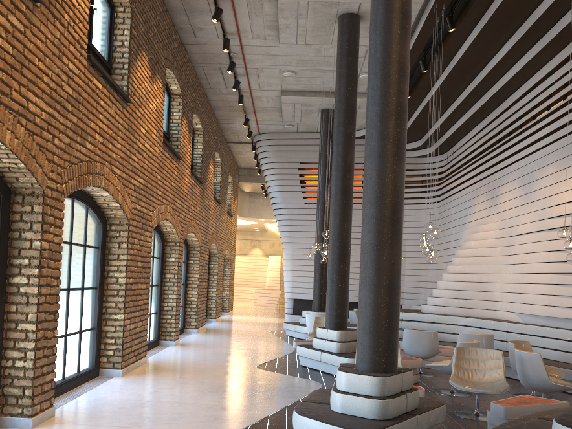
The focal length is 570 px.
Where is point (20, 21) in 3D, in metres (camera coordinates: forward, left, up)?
(4.86, 2.23, 1.61)

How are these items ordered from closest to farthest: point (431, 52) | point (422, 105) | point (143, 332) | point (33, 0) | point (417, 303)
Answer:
point (33, 0)
point (143, 332)
point (431, 52)
point (422, 105)
point (417, 303)

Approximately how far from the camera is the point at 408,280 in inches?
678

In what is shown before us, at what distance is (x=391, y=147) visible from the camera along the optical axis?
5181 mm

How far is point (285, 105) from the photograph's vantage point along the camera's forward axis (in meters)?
15.1

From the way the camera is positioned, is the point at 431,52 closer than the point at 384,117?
No

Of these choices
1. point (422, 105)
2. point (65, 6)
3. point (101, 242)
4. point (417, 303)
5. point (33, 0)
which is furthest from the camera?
point (417, 303)

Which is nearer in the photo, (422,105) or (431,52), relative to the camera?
(431,52)

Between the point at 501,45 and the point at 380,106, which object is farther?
the point at 501,45

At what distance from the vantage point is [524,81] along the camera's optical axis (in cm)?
1117

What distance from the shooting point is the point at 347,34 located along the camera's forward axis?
32.5 feet

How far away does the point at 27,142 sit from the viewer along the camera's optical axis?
16.3 feet

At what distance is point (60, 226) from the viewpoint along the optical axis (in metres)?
5.73

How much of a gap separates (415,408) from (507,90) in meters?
8.35

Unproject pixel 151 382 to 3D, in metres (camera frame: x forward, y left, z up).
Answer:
(7.58, 1.84, -2.30)

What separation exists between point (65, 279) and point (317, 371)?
4499 millimetres

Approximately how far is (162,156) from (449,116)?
24.3 ft

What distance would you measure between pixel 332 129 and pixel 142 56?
7386 mm

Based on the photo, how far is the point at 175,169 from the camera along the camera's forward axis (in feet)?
37.0

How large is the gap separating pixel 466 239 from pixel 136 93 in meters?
8.24

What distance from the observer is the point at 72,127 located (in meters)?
5.98

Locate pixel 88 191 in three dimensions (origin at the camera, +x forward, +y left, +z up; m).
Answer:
(7.22, 2.52, 0.29)

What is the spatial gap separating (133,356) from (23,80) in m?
4.98
